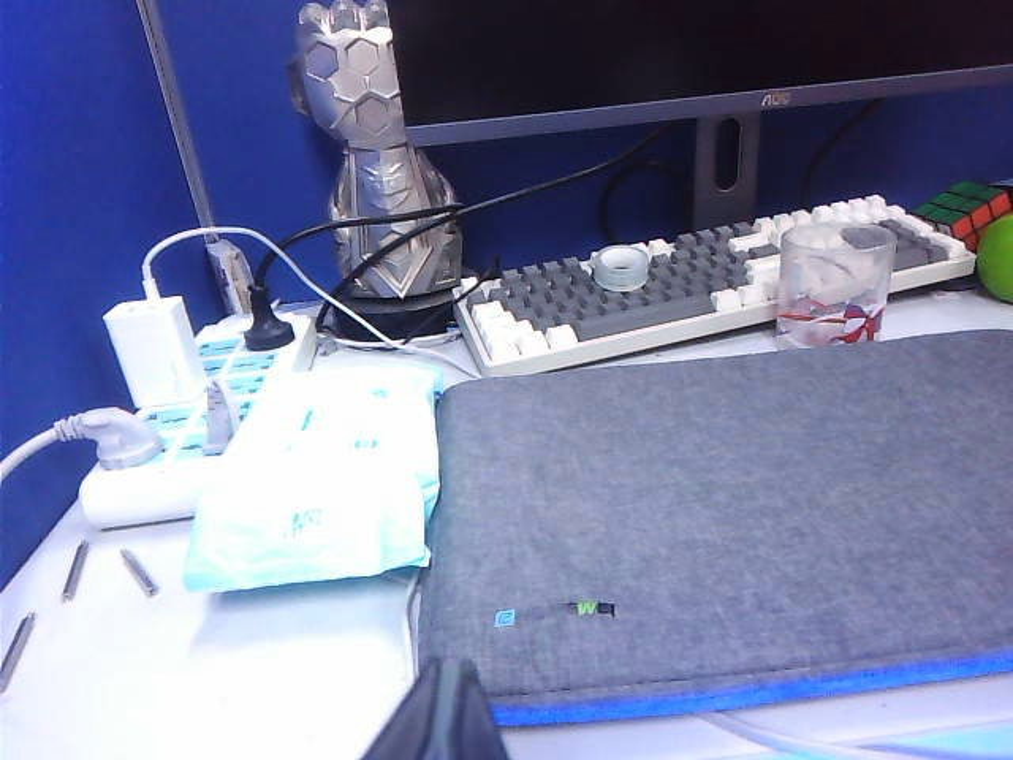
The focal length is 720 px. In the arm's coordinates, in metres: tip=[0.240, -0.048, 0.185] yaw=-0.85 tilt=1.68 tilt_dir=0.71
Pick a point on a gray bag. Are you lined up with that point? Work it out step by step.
Gray bag: pixel (744, 507)
Where the gripper would land if lowered straight down: below the picture
Error right in the picture ≈ 0.101 m
Error up in the picture ≈ 0.235 m
Picture right, in the arm's axes = (cos(yaw), sin(yaw)) = (cos(-0.85), sin(-0.85)) = (0.660, -0.751)
Picture up, in the arm's axes = (-sin(yaw), cos(yaw)) = (0.751, 0.660)
Move = error right * picture right + error up * picture up = 0.101 * (0.660, -0.751) + 0.235 * (0.751, 0.660) = (0.243, 0.079) m
Target = tip + move = (0.240, -0.048) + (0.243, 0.079) = (0.483, 0.031) m
Distance to move = sqrt(0.243^2 + 0.079^2) = 0.256 m
Lined up (within 0.02 m)? 0.256 >= 0.02, so no
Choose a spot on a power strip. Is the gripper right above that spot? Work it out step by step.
Power strip: pixel (174, 445)
Where the gripper would land if lowered straight down: below the picture
Error right in the picture ≈ -0.223 m
Error up in the picture ≈ 0.321 m
Picture right, in the arm's axes = (cos(yaw), sin(yaw)) = (cos(-0.85), sin(-0.85)) = (0.660, -0.751)
Picture up, in the arm's axes = (-sin(yaw), cos(yaw)) = (0.751, 0.660)
Move = error right * picture right + error up * picture up = -0.223 * (0.660, -0.751) + 0.321 * (0.751, 0.660) = (0.094, 0.379) m
Target = tip + move = (0.240, -0.048) + (0.094, 0.379) = (0.334, 0.331) m
Distance to move = sqrt(0.094^2 + 0.379^2) = 0.390 m
Lined up (within 0.02 m)? 0.390 >= 0.02, so no
